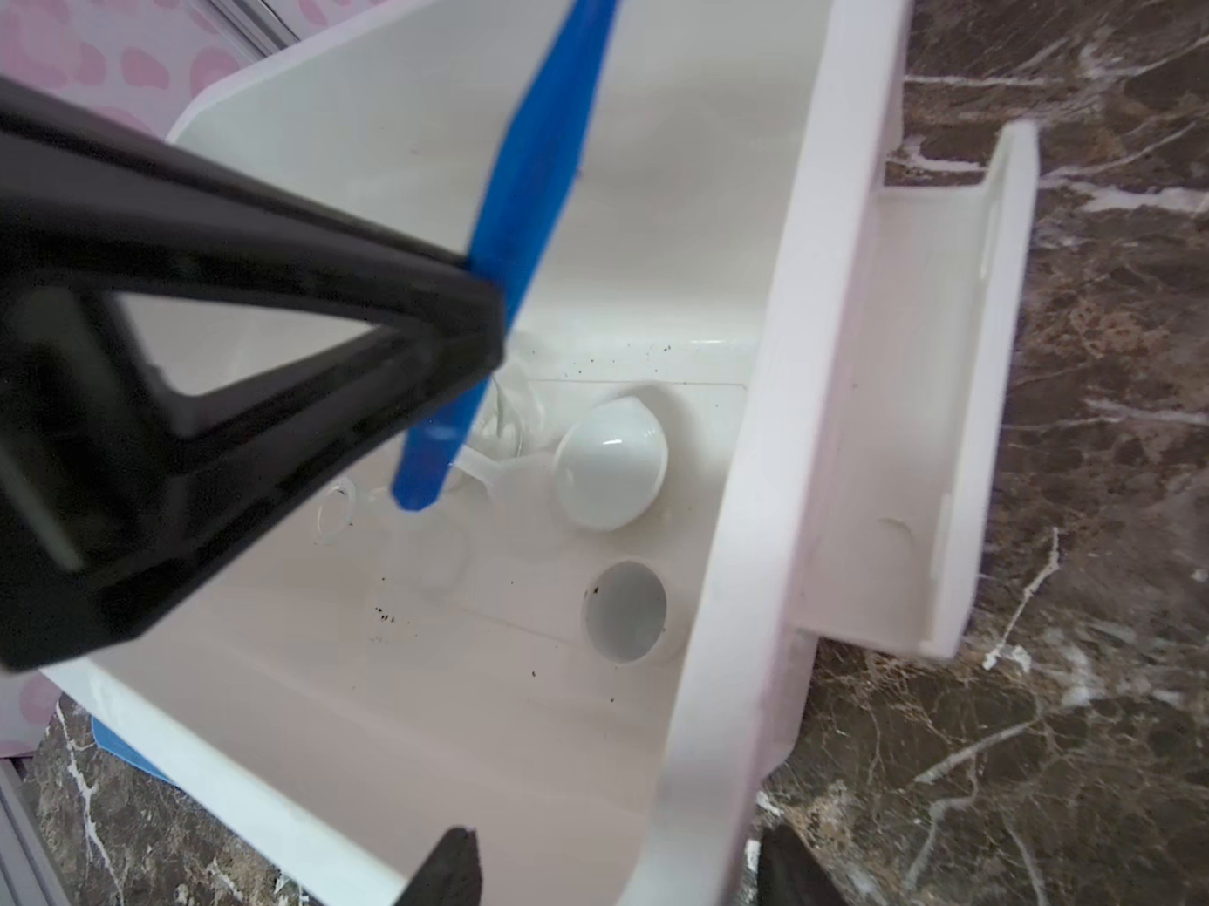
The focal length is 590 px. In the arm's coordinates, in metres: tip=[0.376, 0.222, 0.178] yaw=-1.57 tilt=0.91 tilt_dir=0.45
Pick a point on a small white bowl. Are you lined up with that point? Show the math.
Small white bowl: at (614, 452)
Spot straight below the gripper: (810, 787)
Error right in the image ≈ -0.085 m
Error up in the image ≈ 0.155 m
Image right, in the arm's axes = (cos(yaw), sin(yaw)) = (cos(-1.57), sin(-1.57)) = (0.001, -1.000)
Image up, in the arm's axes = (-sin(yaw), cos(yaw)) = (1.000, 0.001)
Move = error right * image right + error up * image up = -0.085 * (0.001, -1.000) + 0.155 * (1.000, 0.001) = (0.155, 0.085) m
Goal = tip + move = (0.376, 0.222) + (0.155, 0.085) = (0.531, 0.307) m
Length of the move = sqrt(0.155^2 + 0.085^2) = 0.177 m
Lined up (within 0.02 m)? 0.177 >= 0.02, so no
